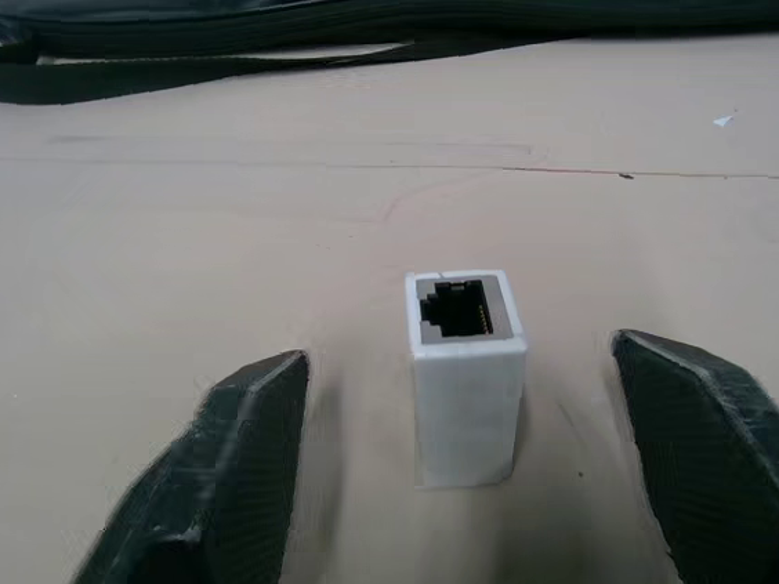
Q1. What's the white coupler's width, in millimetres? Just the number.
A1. 16

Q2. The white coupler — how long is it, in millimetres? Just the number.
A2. 39

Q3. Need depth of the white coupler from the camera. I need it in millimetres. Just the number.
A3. 79

